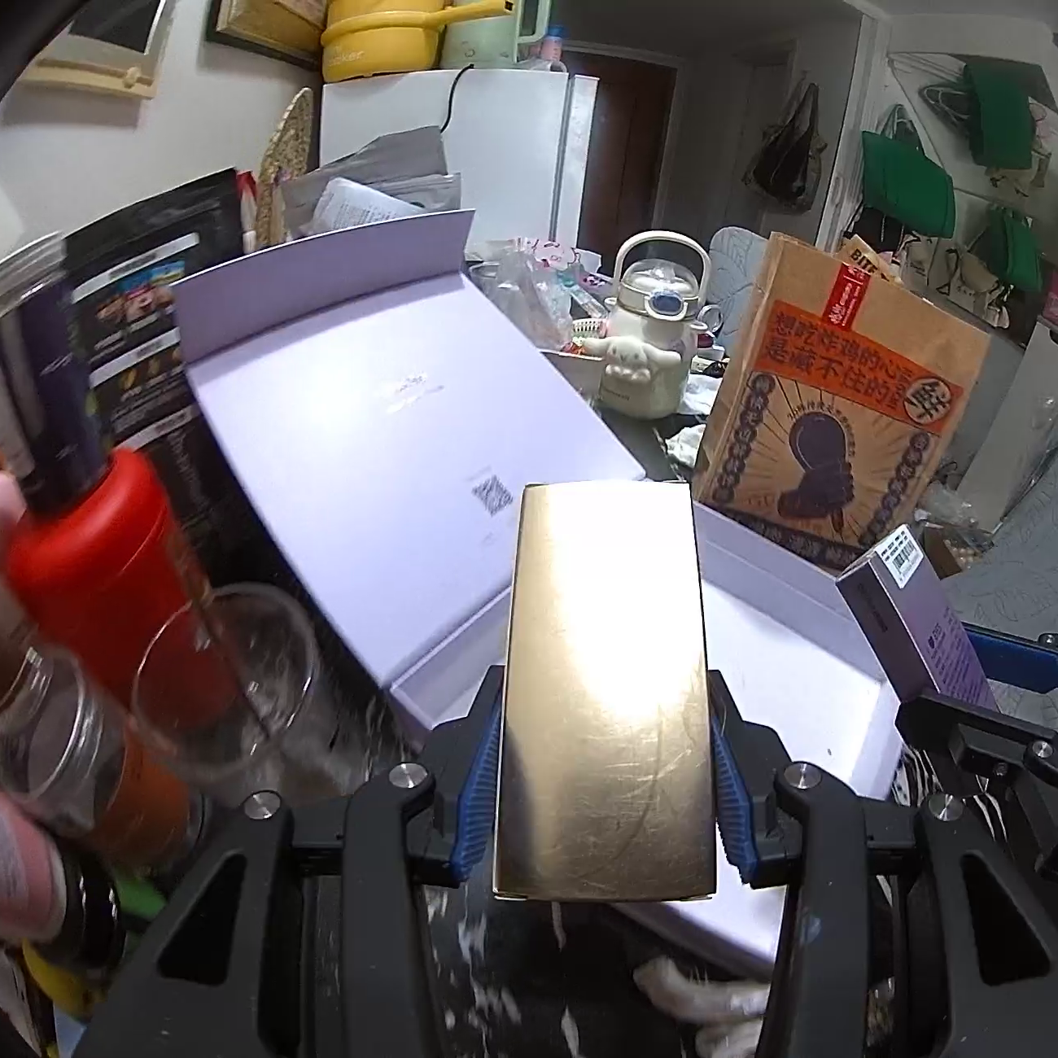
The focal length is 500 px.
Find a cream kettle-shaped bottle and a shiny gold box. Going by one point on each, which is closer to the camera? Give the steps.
Cream kettle-shaped bottle: at (649, 347), depth ≈ 44.1 cm
Shiny gold box: at (603, 780), depth ≈ 9.2 cm
Compare the depths: 9.2 < 44.1
Closer: shiny gold box
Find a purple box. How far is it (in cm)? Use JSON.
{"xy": [893, 592], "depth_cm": 12.9}
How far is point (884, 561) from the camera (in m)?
0.134
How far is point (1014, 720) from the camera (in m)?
0.098
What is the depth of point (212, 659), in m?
0.173
